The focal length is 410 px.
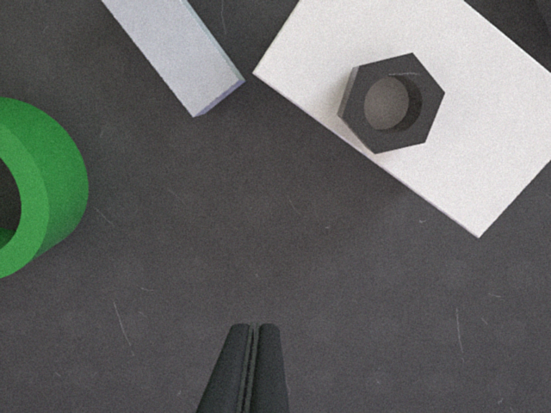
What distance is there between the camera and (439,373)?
1.021 ft

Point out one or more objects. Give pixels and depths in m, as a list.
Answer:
- block [179,50]: 0.220 m
- nut [417,110]: 0.151 m
- box [473,117]: 0.163 m

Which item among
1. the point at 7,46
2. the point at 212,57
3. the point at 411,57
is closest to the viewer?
the point at 411,57

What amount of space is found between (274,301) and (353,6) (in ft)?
0.679

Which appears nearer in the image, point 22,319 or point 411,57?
point 411,57

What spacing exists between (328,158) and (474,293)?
0.144 m

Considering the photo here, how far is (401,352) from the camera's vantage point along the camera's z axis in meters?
0.307

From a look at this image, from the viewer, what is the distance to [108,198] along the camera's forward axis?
0.919 ft

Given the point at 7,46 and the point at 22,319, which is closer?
the point at 7,46

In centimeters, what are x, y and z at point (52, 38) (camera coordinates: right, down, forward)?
(-13.8, -10.4, 25.2)

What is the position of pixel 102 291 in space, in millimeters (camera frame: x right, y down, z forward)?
(-127, 62, 300)

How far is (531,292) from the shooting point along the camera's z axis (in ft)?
0.951

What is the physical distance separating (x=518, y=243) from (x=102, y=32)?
0.997 ft

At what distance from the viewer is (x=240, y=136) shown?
265 millimetres

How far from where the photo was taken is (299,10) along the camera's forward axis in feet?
0.505

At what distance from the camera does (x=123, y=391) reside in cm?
32.5

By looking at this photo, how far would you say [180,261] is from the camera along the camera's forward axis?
0.292 metres

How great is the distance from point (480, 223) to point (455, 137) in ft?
0.130
